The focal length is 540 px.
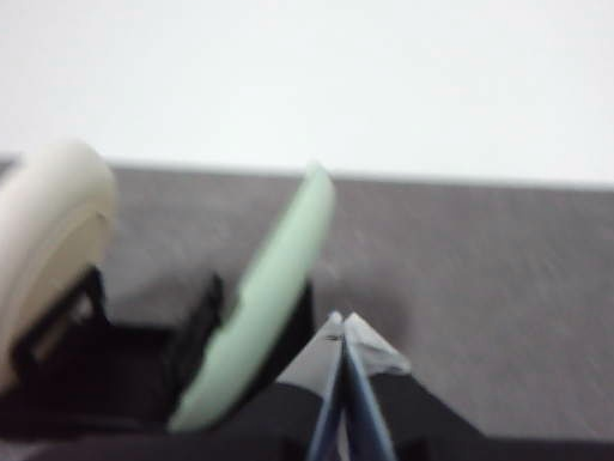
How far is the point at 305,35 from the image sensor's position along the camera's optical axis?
28.37 inches

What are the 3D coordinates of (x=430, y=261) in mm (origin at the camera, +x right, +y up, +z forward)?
(133, -34, 574)

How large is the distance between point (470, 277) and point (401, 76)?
0.313 metres

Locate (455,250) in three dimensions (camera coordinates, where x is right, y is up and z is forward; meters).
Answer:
(0.165, -0.023, 0.589)

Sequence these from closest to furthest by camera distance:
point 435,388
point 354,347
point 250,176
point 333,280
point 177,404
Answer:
point 354,347, point 177,404, point 435,388, point 333,280, point 250,176

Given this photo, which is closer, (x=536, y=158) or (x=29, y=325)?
(x=29, y=325)

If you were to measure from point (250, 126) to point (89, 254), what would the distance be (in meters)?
0.422

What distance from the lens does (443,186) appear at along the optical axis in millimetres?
751

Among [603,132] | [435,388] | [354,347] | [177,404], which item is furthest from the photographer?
[603,132]

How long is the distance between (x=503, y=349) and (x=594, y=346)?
7.6cm

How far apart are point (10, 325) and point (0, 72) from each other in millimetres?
634

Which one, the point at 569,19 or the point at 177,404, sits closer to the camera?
the point at 177,404

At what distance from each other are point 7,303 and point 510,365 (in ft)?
1.164

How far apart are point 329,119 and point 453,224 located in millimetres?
241

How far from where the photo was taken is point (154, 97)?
0.803m

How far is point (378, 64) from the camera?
71.7cm

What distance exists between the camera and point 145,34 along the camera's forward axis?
0.764 m

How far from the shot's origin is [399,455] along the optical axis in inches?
2.87

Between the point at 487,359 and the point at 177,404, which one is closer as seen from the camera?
the point at 177,404

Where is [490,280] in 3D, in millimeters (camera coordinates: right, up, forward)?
(185, -51, 534)

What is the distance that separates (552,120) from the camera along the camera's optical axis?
70.1 centimetres

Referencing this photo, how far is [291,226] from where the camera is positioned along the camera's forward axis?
0.960ft

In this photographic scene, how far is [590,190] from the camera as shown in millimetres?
714
